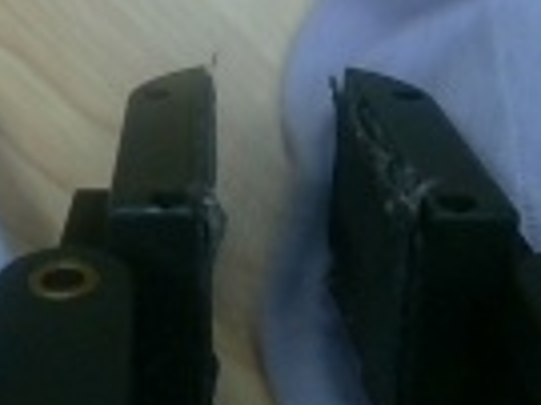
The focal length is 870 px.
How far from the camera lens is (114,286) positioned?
70 millimetres

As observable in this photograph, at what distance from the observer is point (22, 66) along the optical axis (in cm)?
12.0

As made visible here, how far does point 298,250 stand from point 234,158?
0.015 meters

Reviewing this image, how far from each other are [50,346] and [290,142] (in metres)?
0.057

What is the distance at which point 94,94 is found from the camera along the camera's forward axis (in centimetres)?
12.0

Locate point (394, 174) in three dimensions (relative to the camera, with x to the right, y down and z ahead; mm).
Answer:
(11, -3, 80)

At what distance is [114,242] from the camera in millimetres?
75

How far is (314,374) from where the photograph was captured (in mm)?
110

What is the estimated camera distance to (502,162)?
3.46 inches

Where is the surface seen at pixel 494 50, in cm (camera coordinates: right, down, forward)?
(2.6, -1.8, 10.1)

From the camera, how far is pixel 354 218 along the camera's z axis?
89 millimetres

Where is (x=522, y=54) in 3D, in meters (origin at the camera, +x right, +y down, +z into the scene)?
(0.028, -0.017, 0.101)

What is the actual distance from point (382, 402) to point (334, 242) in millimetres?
25

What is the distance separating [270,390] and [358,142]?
0.040 meters

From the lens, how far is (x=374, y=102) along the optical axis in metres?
0.088

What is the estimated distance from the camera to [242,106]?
120 mm

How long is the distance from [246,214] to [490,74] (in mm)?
35

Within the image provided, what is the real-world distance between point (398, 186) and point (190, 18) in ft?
0.183
